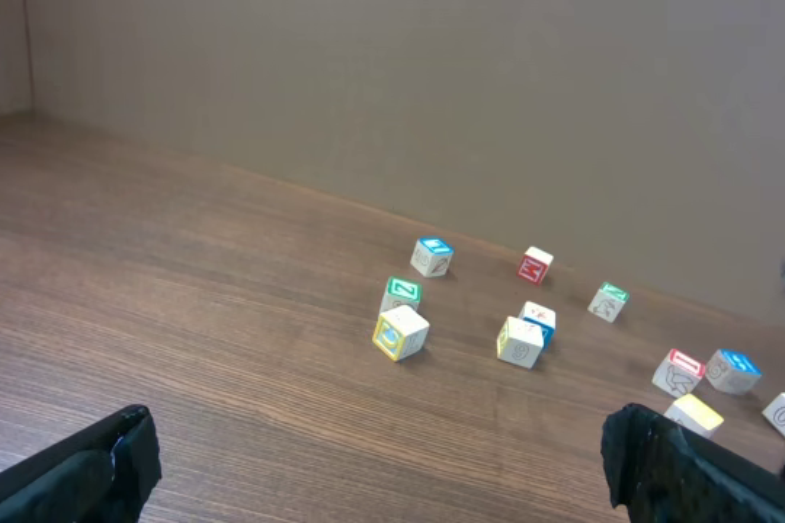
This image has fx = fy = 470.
- How far to the side of the end effector does the airplane cube at (676,376) lie in cm?
- 26.4cm right.
- How far does the hand have to reach forward to get level with the airplane cube at (676,376) in cm?
- 27.0cm.
